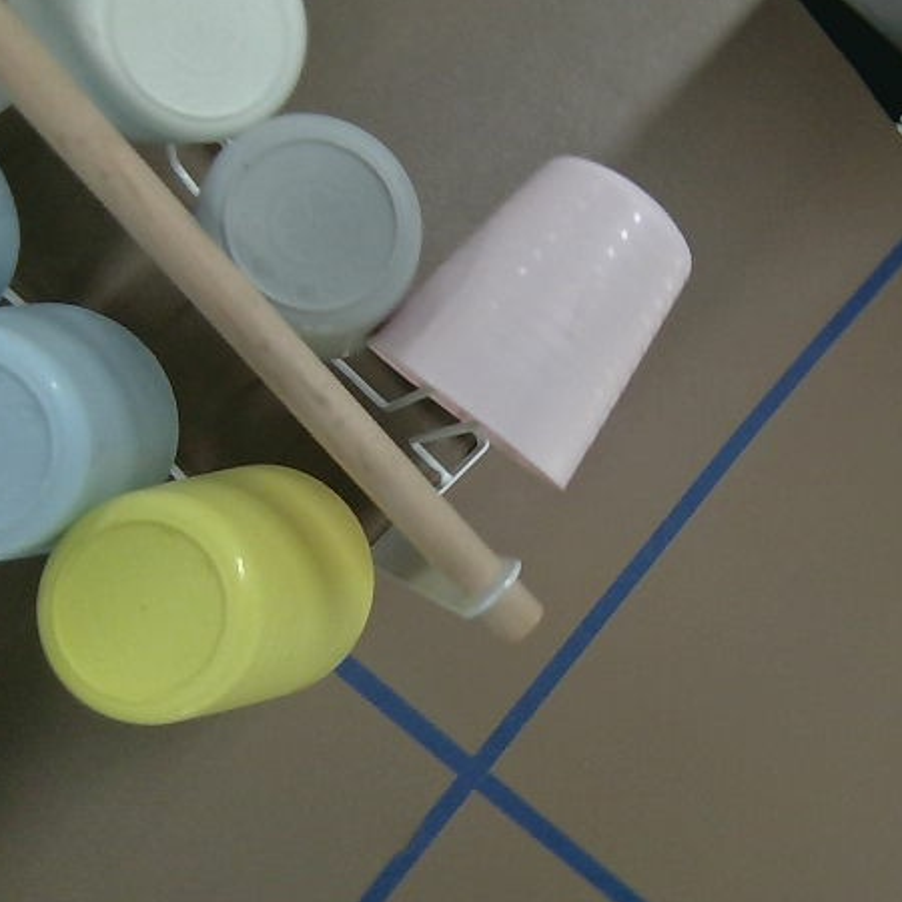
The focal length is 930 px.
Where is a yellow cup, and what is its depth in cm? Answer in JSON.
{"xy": [207, 594], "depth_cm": 22.2}
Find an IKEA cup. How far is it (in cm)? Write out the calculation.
Location: (309, 201)
Edge pixels: (246, 133), (398, 301)
Size in pixels = √((398 − 246)² + (301 − 133)²) = 227 px
Real size ≈ 5.6 cm
Depth = focal length × real size / size in pixels = 930 × 5.6 / 227 = 22.9 cm
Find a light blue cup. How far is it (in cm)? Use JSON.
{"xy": [29, 413], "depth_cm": 21.1}
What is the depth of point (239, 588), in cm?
22.2
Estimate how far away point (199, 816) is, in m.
0.37
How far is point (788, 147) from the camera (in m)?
0.48
